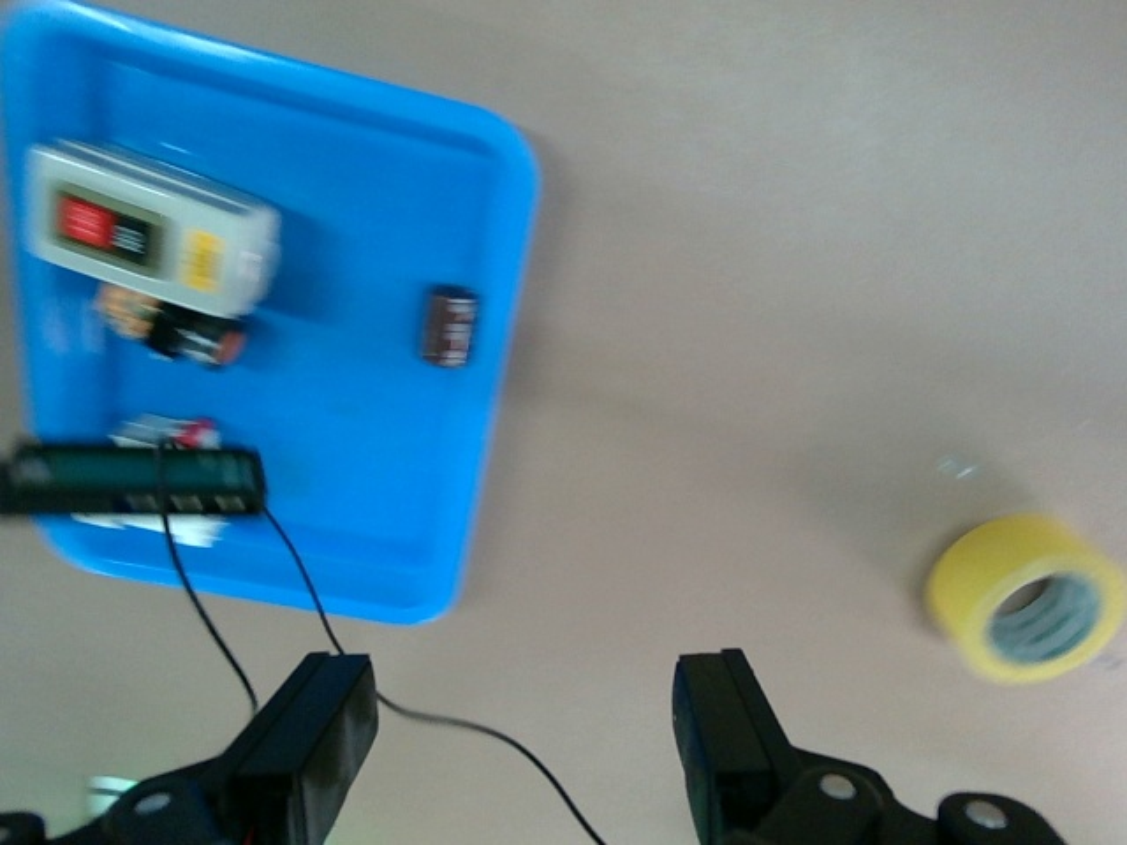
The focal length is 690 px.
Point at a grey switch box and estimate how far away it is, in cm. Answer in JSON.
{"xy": [150, 236], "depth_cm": 33.5}
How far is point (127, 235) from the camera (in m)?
0.334
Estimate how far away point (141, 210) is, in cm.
33.0
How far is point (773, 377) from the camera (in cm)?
43.0
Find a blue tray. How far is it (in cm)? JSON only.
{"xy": [476, 449], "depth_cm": 41.7}
